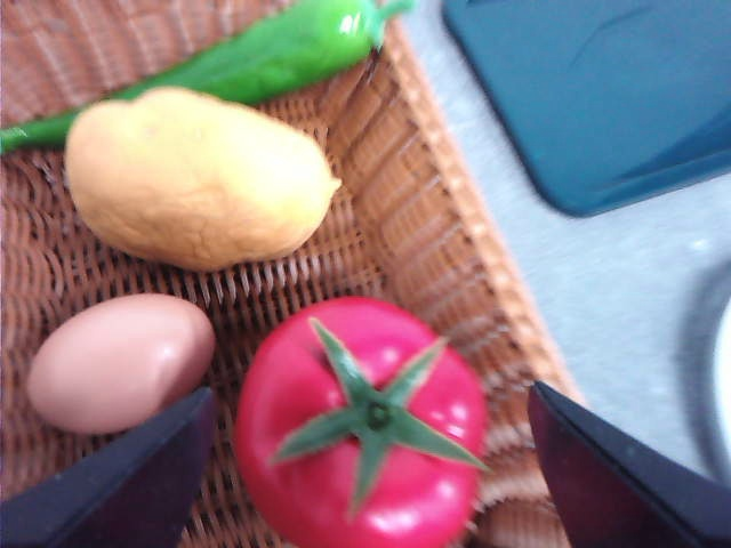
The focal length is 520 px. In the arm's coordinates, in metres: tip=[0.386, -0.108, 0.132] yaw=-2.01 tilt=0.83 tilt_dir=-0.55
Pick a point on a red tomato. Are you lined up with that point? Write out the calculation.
Red tomato: at (362, 422)
Where the gripper would land if lowered straight down: (369, 417)
Error right in the image ≈ -0.002 m
Error up in the image ≈ -0.001 m
Image right, in the arm's axes = (cos(yaw), sin(yaw)) = (cos(-2.01), sin(-2.01)) = (-0.425, -0.905)
Image up, in the arm's axes = (-sin(yaw), cos(yaw)) = (0.905, -0.425)
Move = error right × image right + error up × image up = -0.002 × (-0.425, -0.905) + (-0.001) × (0.905, -0.425) = (0.000, 0.002) m
Target = tip + move = (0.386, -0.108) + (0.000, 0.002) = (0.386, -0.106) m
Length of the move = √(0.000² + 0.002²) = 0.002 m
Lined up (within 0.02 m)? 0.002 < 0.02, so yes
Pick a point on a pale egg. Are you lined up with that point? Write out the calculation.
Pale egg: at (115, 361)
Where the gripper would land if lowered straight down: (369, 417)
Error right in the image ≈ -0.080 m
Error up in the image ≈ 0.023 m
Image right, in the arm's axes = (cos(yaw), sin(yaw)) = (cos(-2.01), sin(-2.01)) = (-0.425, -0.905)
Image up, in the arm's axes = (-sin(yaw), cos(yaw)) = (0.905, -0.425)
Move = error right × image right + error up × image up = -0.080 × (-0.425, -0.905) + 0.023 × (0.905, -0.425) = (0.055, 0.063) m
Target = tip + move = (0.386, -0.108) + (0.055, 0.063) = (0.441, -0.045) m
Length of the move = √(0.055² + 0.063²) = 0.084 m
Lined up (within 0.02 m)? 0.084 ≥ 0.02, so no
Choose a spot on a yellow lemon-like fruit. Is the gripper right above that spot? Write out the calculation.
Yellow lemon-like fruit: at (193, 177)
Where the gripper would land if lowered straight down: (369, 417)
Error right in the image ≈ -0.059 m
Error up in the image ≈ 0.082 m
Image right, in the arm's axes = (cos(yaw), sin(yaw)) = (cos(-2.01), sin(-2.01)) = (-0.425, -0.905)
Image up, in the arm's axes = (-sin(yaw), cos(yaw)) = (0.905, -0.425)
Move = error right × image right + error up × image up = -0.059 × (-0.425, -0.905) + 0.082 × (0.905, -0.425) = (0.099, 0.019) m
Target = tip + move = (0.386, -0.108) + (0.099, 0.019) = (0.485, -0.089) m
Length of the move = √(0.099² + 0.019²) = 0.101 m
Lined up (within 0.02 m)? 0.101 ≥ 0.02, so no
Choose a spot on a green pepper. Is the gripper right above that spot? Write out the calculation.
Green pepper: at (258, 58)
Where the gripper would land if lowered straight down: (369, 417)
Error right in the image ≈ -0.044 m
Error up in the image ≈ 0.148 m
Image right, in the arm's axes = (cos(yaw), sin(yaw)) = (cos(-2.01), sin(-2.01)) = (-0.425, -0.905)
Image up, in the arm's axes = (-sin(yaw), cos(yaw)) = (0.905, -0.425)
Move = error right × image right + error up × image up = -0.044 × (-0.425, -0.905) + 0.148 × (0.905, -0.425) = (0.153, -0.023) m
Target = tip + move = (0.386, -0.108) + (0.153, -0.023) = (0.539, -0.131) m
Length of the move = √(0.153² + (-0.023)²) = 0.155 m
Lined up (within 0.02 m)? 0.155 ≥ 0.02, so no
